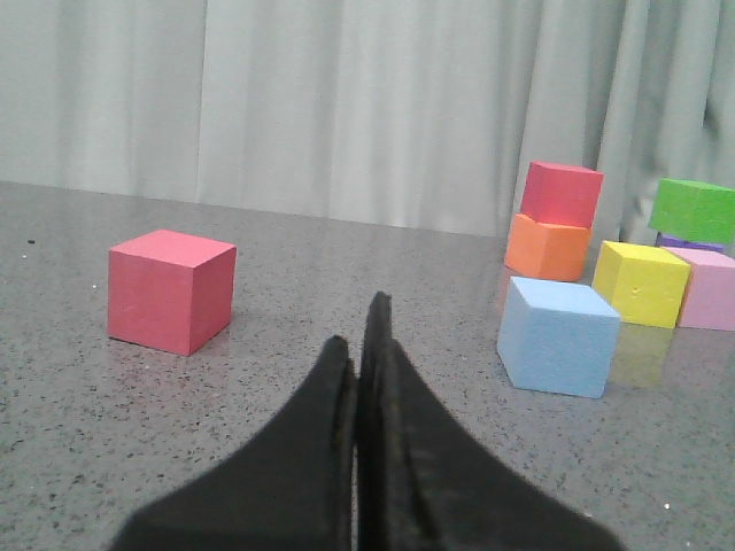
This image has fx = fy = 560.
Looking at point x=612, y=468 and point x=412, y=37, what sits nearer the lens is point x=612, y=468.
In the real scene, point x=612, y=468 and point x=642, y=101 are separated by 62 centimetres, point to point.
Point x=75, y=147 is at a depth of 77 centimetres.
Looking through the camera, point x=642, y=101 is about 78 centimetres away.
